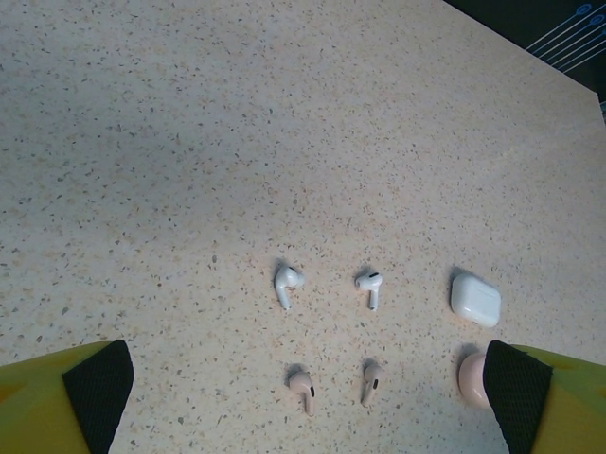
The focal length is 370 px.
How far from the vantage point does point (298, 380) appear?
262 mm

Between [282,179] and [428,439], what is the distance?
25.5 centimetres

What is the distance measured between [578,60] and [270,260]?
0.674 meters

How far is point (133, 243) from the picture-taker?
0.242 m

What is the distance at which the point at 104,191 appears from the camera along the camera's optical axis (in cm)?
24.2

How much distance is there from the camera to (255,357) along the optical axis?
261 millimetres

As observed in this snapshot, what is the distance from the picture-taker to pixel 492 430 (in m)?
0.350

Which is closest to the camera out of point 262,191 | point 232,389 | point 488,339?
point 232,389

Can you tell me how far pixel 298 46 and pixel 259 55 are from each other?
4.8cm

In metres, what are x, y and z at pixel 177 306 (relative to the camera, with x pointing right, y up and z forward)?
(-0.084, -0.054, 0.245)

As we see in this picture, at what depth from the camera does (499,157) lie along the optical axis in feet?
1.575

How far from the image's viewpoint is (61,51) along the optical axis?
0.825 ft

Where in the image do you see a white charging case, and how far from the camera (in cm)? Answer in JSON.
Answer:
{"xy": [474, 299], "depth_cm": 35.6}

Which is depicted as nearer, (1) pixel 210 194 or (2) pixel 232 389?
(2) pixel 232 389

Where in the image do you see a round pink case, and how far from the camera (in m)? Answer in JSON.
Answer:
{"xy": [472, 376], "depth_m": 0.333}

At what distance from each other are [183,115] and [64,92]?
0.078m

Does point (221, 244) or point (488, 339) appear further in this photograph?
point (488, 339)

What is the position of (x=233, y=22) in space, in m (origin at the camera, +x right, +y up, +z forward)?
(-0.062, 0.184, 0.328)

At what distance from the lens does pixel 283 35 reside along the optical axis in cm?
35.3
